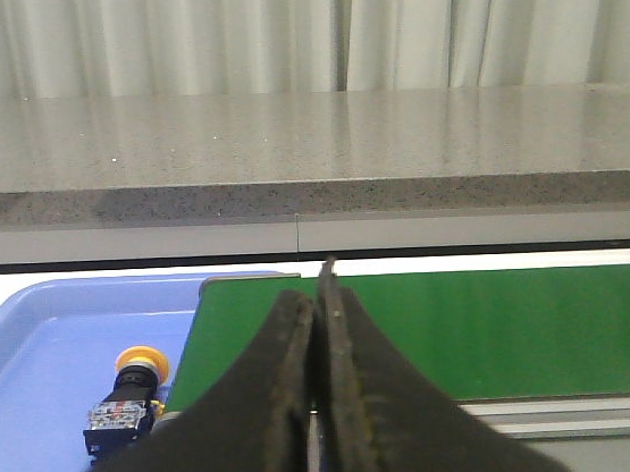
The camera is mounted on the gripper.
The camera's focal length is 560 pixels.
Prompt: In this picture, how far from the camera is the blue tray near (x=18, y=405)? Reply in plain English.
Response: Roughly 16.3 in.

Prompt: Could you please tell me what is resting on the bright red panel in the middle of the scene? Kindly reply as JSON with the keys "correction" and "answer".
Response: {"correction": "The large panel is green, not red.", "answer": "Nothing appears to be resting on it, although the dark, blurry gripper in the foreground overlaps it in the view."}

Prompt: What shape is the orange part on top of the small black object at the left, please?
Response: The orange part is round.

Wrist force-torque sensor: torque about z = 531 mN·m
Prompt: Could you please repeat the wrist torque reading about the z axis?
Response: 531 mN·m

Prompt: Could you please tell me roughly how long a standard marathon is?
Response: A standard marathon is about 42.2 kilometres long.

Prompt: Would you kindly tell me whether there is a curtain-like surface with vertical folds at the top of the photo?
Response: Yes, there is.

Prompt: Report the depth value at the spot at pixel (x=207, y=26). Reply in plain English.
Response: About 44.4 in.

